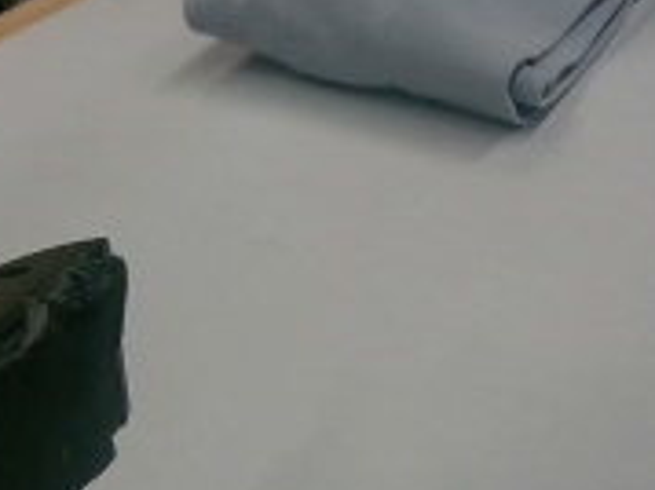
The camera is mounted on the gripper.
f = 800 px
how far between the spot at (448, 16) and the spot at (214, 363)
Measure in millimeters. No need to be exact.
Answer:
155 millimeters
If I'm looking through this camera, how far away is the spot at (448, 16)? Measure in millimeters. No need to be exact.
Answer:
296 millimeters
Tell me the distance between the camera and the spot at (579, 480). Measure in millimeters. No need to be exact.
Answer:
182 millimeters
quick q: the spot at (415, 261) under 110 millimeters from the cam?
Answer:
no
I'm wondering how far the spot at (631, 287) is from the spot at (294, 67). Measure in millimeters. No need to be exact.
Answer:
186 millimeters
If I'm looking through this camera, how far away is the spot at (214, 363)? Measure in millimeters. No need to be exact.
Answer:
239 millimeters
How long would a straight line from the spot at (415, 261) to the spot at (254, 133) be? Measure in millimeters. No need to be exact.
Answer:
113 millimeters
